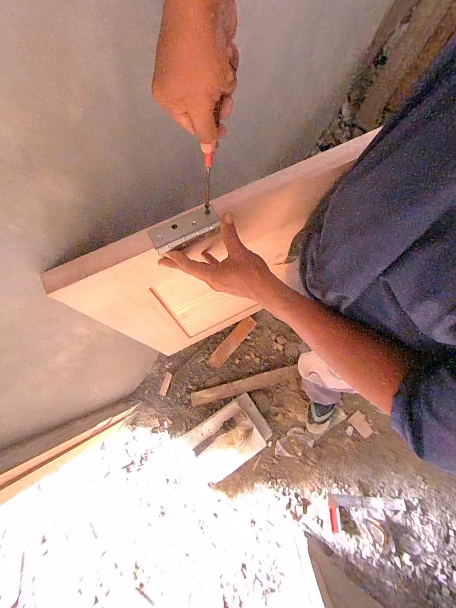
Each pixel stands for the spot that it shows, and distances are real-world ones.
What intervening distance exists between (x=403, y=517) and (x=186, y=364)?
1.012 meters

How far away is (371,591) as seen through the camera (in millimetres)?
887

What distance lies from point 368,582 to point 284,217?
1.220m

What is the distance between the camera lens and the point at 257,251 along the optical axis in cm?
55.5

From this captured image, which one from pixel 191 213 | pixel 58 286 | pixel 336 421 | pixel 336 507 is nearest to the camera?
pixel 58 286

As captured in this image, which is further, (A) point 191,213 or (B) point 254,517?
(B) point 254,517

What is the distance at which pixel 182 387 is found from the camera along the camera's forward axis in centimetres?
116.9

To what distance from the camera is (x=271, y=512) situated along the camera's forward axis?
3.566 feet

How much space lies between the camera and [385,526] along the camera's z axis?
1001 mm

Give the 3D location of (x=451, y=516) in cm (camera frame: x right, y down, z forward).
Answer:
(84.0, 80.0, 102.4)

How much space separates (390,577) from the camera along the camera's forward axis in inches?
38.08

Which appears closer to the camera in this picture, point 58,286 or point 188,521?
point 58,286

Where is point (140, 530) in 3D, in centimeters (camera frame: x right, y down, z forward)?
(-34.5, 89.2, 107.3)

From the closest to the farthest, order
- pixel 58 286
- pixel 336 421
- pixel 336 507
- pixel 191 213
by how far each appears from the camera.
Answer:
pixel 58 286, pixel 191 213, pixel 336 507, pixel 336 421

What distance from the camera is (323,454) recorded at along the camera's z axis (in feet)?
3.663

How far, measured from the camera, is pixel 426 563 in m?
0.977

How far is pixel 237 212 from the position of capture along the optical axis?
538 mm

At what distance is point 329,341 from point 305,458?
0.977 m

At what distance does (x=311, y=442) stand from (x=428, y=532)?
1.613 ft

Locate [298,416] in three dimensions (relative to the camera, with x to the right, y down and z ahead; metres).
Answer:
(0.311, 0.495, 1.201)

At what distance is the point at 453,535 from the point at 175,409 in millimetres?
1138

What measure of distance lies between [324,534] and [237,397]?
569mm
